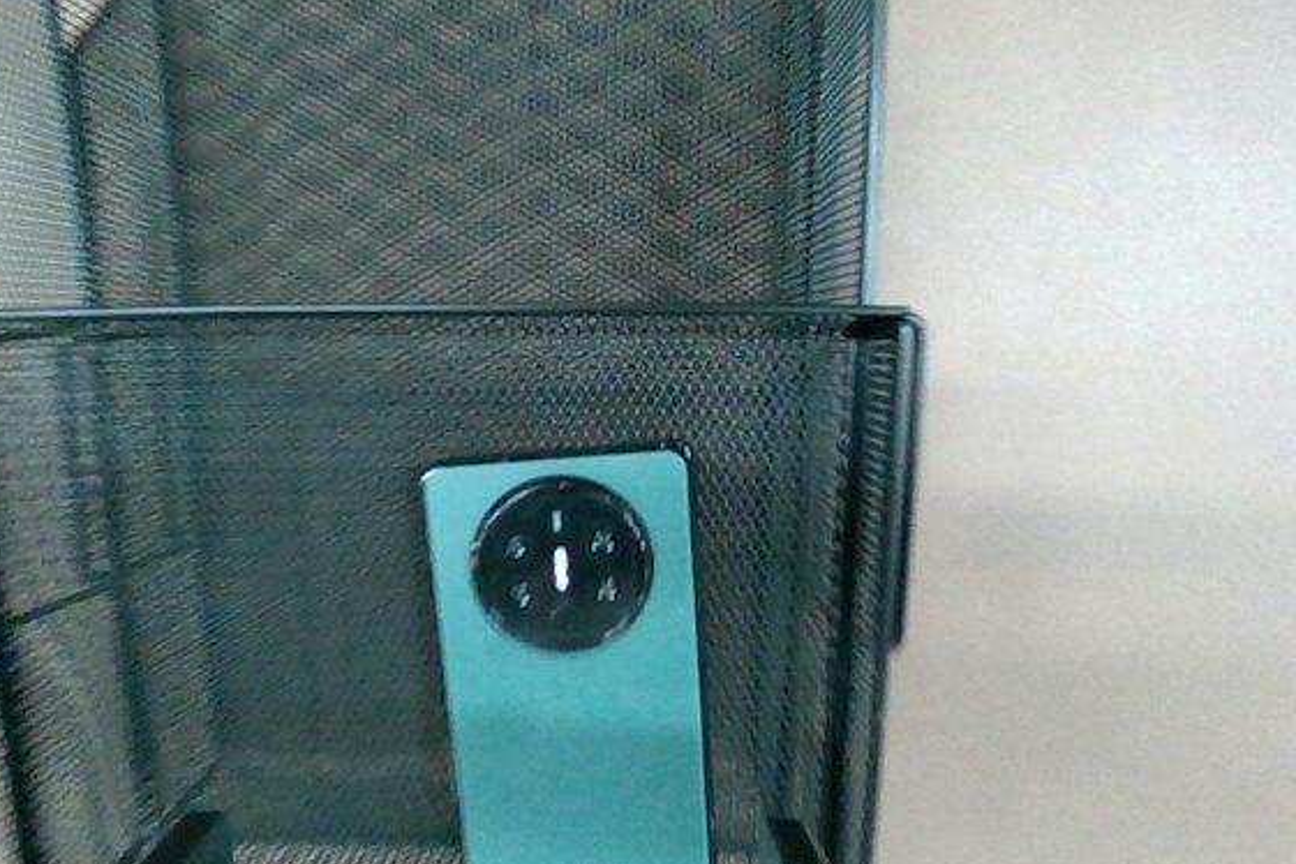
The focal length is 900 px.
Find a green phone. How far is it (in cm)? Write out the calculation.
Position in the image: (569, 719)
Endpoints: (451, 733), (702, 715)
Apparent span = sqrt((702 - 451)**2 + (733 - 715)**2) = 252 px
Real span ~ 6.9 cm
Depth = focal length * real span / apparent span = 900 * 6.9 / 252 = 24.6 cm
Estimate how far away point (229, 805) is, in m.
0.365
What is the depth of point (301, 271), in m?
0.356
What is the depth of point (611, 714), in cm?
24.2
